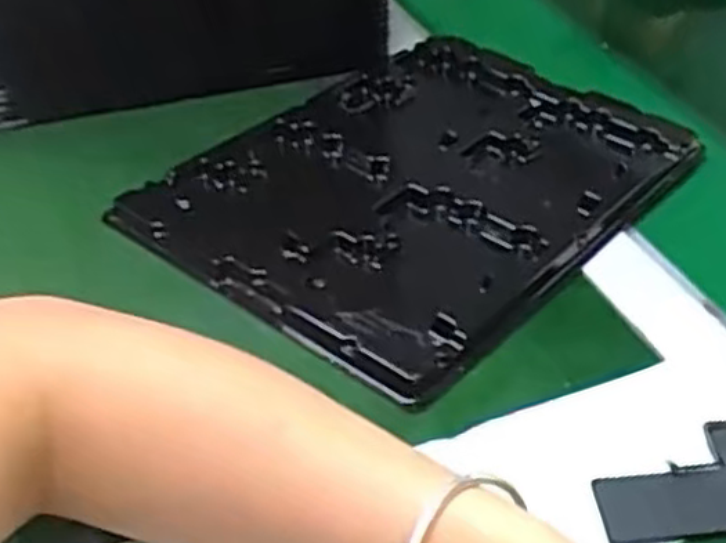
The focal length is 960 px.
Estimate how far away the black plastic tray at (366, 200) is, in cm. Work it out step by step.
Edge pixels: (106, 223), (698, 142)
Physical size ≈ 36.4 cm
Apparent size = √((698 − 106)² + (223 − 142)²) = 598 px
Depth = focal length × physical size ÷ apparent size = 960 × 36.4 ÷ 598 = 58.4 cm
